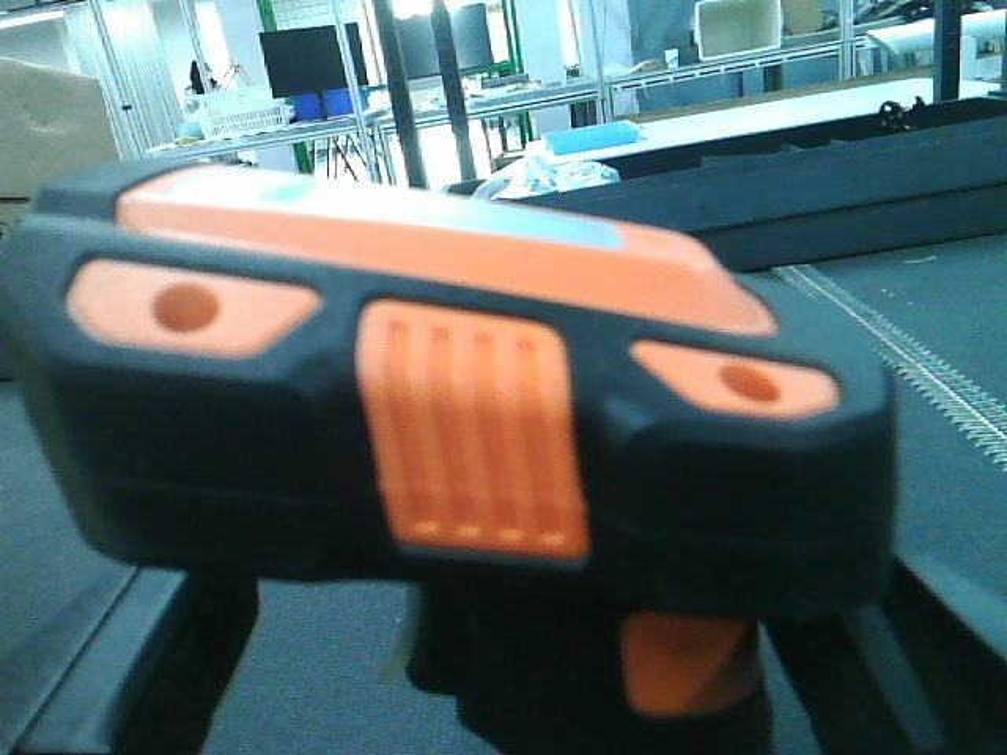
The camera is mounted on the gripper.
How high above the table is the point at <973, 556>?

~0.0 centimeters

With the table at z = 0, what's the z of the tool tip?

~12.9 centimeters

